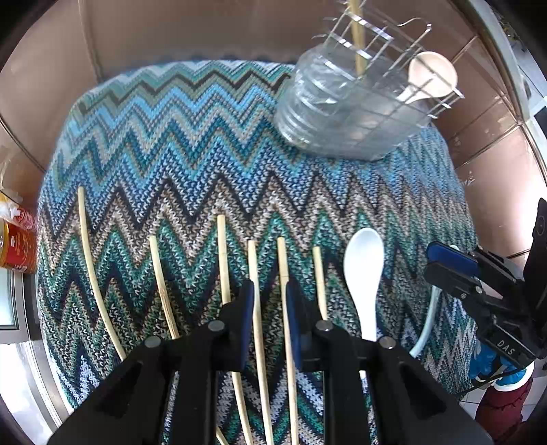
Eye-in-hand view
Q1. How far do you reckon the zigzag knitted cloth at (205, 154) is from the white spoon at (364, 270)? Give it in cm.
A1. 16.2

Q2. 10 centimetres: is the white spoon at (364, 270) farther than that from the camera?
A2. Yes.

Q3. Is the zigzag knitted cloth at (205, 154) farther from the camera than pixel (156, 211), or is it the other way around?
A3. zigzag knitted cloth at (205, 154)

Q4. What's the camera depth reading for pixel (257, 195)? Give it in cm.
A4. 16.2

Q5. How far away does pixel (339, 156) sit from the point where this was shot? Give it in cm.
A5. 19.2

